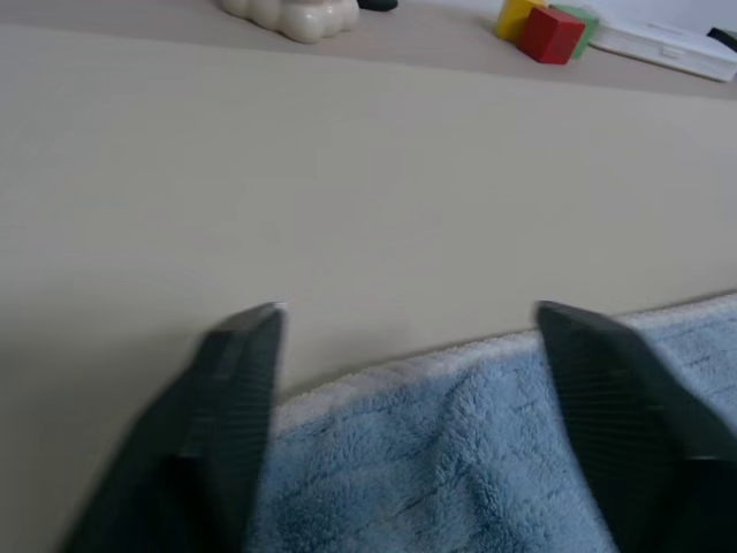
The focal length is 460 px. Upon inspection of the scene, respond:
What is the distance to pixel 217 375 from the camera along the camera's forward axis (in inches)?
2.73

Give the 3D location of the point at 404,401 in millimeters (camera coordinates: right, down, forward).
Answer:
(10, 33, 121)

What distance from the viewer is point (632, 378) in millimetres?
69

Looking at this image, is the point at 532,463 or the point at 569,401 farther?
the point at 532,463

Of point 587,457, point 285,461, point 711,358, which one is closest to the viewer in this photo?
point 587,457

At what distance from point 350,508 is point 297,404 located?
0.092 feet

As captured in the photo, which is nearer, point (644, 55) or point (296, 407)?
point (296, 407)

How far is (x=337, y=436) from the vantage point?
11.0 centimetres

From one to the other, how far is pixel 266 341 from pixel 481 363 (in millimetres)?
74

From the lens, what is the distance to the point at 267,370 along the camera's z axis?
8.8 cm

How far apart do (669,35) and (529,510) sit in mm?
648

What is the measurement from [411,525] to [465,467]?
0.020 meters

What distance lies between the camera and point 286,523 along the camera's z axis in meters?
0.095

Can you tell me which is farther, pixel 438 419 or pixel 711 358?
pixel 711 358

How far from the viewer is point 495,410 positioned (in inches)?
4.87

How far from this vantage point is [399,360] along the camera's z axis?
13.3cm

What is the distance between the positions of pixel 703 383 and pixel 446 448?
0.342 feet

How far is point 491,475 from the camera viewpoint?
110 mm

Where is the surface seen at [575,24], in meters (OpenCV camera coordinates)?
(0.196, -0.238, 0.419)

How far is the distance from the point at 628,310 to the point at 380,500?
0.131 m

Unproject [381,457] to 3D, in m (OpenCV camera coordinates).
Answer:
(0.004, 0.044, 0.109)

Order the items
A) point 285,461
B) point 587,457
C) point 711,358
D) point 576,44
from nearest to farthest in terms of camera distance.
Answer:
point 587,457
point 285,461
point 711,358
point 576,44

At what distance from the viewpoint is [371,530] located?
0.097m
